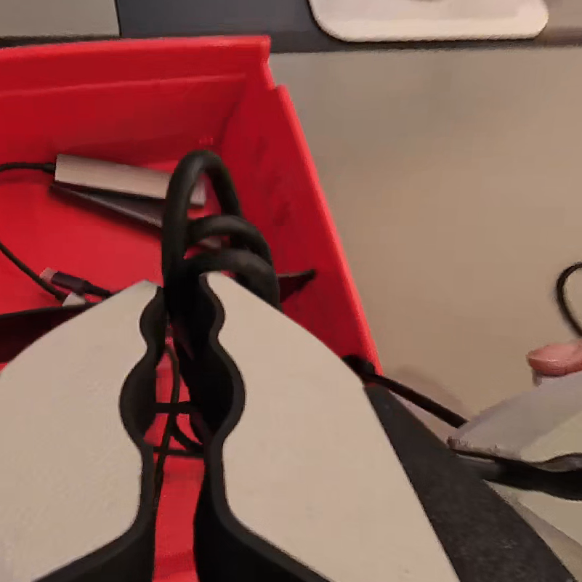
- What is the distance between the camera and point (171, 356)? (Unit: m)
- About 0.359 m
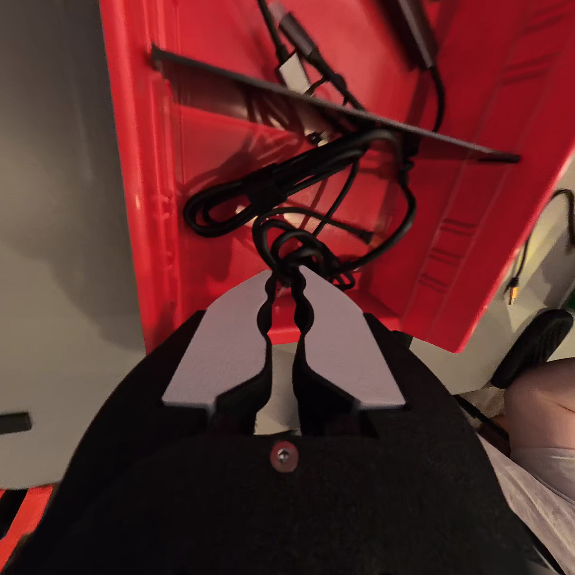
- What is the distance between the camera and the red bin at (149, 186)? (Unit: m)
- About 0.083 m
